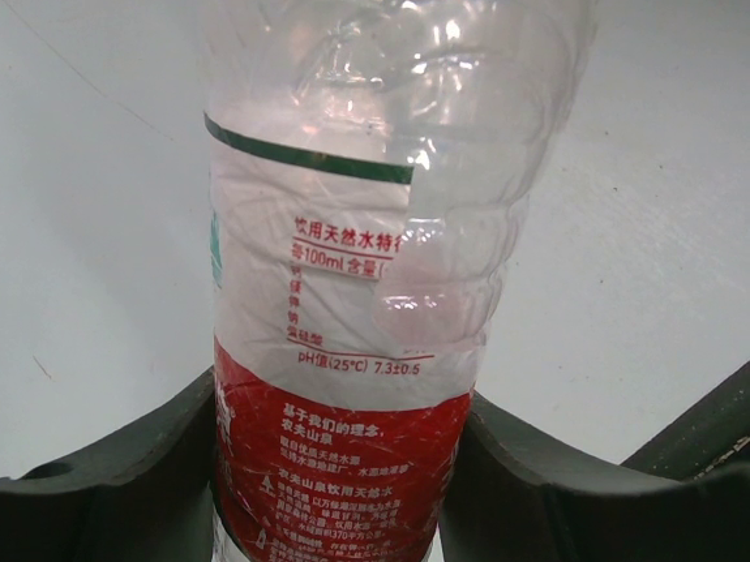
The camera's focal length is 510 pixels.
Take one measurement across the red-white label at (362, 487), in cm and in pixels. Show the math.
Physical size ≈ 4.5 cm
Opposite edges: (220, 459), (440, 503)
Apparent size = √((440 - 220)² + (503 - 459)²) = 224 px
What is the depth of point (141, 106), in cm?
37.3
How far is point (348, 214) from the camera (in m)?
0.070
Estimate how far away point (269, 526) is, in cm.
9.7
